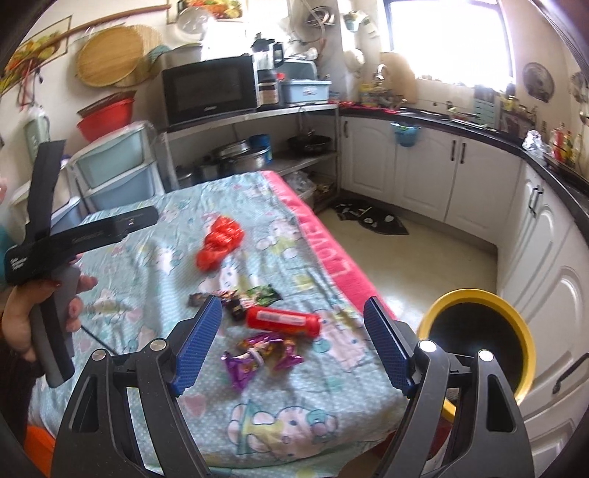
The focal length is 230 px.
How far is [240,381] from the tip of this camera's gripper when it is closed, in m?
0.158

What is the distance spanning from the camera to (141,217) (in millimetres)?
166

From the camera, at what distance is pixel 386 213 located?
60.22 inches

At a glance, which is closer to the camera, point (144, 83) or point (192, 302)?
point (192, 302)

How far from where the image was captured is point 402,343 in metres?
0.073

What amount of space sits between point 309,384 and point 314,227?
1.056ft

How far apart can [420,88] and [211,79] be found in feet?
5.235

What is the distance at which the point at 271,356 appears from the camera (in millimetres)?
248

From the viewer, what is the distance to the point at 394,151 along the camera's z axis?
1268 mm

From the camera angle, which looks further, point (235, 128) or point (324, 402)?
point (235, 128)

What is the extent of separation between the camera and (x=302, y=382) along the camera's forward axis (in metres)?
0.219

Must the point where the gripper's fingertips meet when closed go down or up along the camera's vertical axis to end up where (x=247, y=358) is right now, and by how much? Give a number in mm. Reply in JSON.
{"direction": "down", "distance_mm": 92}

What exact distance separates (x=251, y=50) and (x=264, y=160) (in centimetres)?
65.8

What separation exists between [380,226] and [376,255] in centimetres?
29.9

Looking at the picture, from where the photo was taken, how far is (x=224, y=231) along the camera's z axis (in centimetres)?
40.6

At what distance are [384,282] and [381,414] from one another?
0.948 meters

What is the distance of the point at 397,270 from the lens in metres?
1.116

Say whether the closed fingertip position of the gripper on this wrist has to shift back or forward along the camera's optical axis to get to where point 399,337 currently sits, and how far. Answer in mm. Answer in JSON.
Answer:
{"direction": "back", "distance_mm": 52}

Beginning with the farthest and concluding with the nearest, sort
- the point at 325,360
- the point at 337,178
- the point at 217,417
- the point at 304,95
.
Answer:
1. the point at 337,178
2. the point at 304,95
3. the point at 325,360
4. the point at 217,417

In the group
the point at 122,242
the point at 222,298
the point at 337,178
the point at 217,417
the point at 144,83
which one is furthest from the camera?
the point at 337,178

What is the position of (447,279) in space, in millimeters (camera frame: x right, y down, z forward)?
(832, 209, 999)

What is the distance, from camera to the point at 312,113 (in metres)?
1.528

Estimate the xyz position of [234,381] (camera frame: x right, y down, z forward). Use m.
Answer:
(-0.064, 0.155, 0.208)

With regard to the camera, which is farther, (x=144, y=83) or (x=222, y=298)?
(x=144, y=83)

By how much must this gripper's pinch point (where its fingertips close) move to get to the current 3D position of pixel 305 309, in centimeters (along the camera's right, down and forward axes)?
(1.7, 5.9, 17.8)

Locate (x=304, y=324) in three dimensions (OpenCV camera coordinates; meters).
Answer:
(0.015, 0.099, 0.255)

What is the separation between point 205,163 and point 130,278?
936 mm
